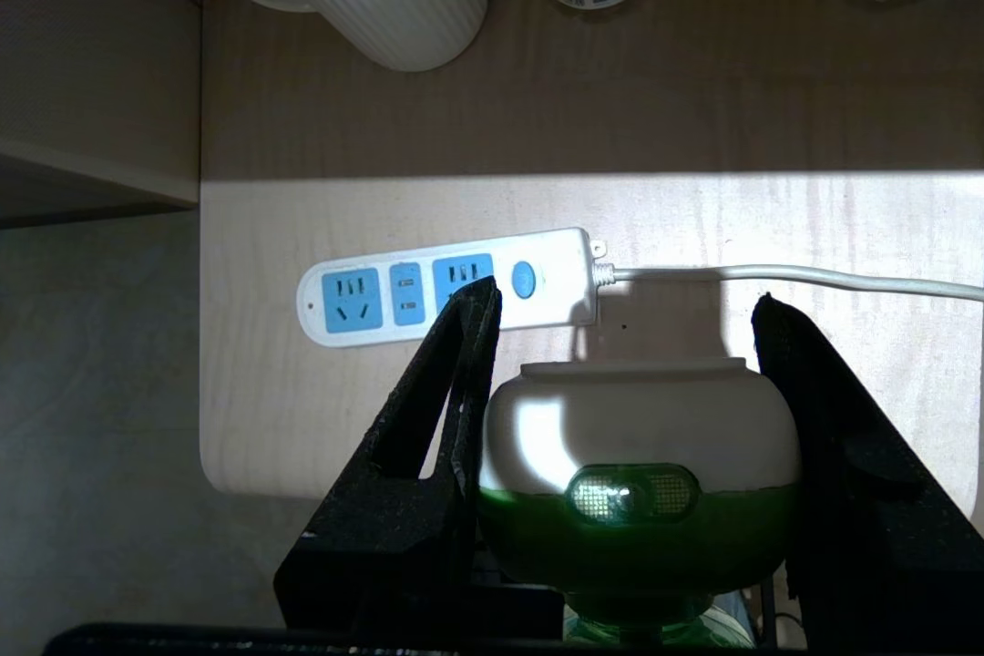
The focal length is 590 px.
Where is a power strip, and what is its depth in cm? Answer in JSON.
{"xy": [372, 297], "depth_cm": 33.3}
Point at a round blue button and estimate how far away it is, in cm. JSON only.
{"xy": [522, 271], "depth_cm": 32.2}
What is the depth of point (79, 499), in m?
1.39
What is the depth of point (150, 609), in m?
1.39
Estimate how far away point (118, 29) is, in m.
0.30
